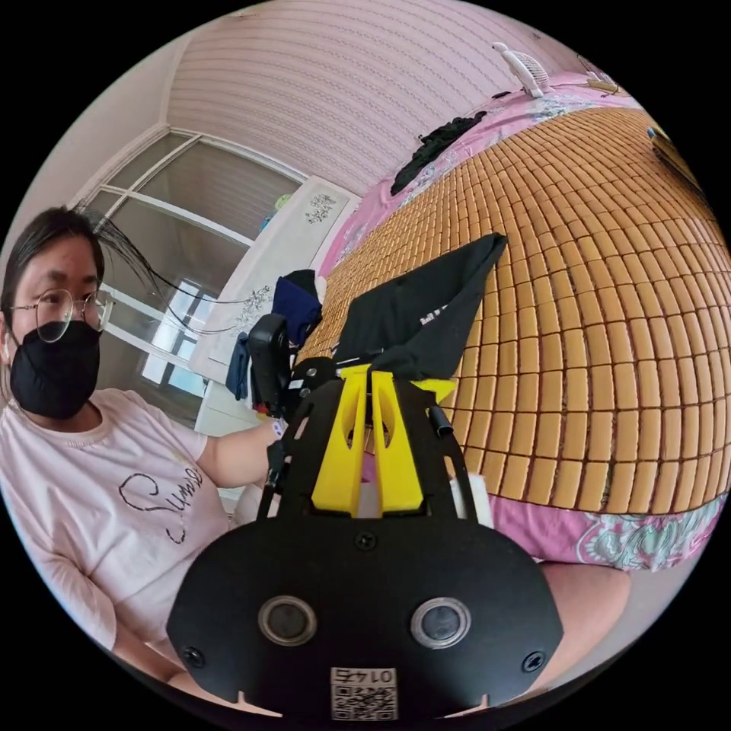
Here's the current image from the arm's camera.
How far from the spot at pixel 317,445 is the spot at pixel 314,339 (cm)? 93.2 cm
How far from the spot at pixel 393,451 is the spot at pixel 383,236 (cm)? 90.4 cm
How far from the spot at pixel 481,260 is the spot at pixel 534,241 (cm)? 9.6 cm
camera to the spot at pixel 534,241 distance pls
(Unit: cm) 22.6 cm
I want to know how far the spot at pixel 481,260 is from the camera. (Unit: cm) 29.4 cm
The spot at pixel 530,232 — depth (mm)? 237 mm
